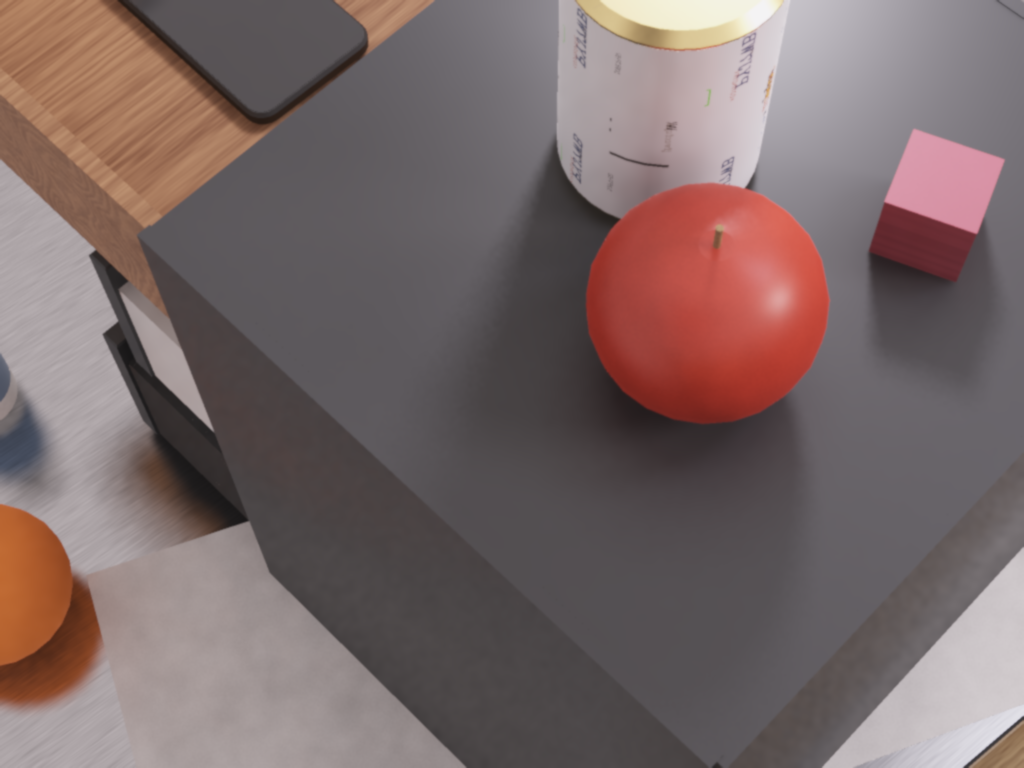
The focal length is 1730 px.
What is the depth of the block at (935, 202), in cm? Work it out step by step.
True size: about 4.5 cm
Edges: (913, 266), (957, 144)
Size in the image = sqrt((957 - 913)^2 + (266 - 144)^2) = 130 px
Depth = focal length * true size / size in the image = 1730 * 4.5 / 130 = 59.9 cm
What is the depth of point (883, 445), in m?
0.583
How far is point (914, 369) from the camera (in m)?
0.596
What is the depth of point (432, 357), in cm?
60.1
